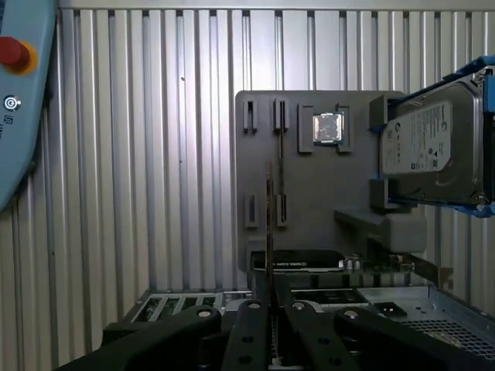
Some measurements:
### Quick one: is the square metal-capped processor chip at (327, 124) under 3.1 inches wide?
yes

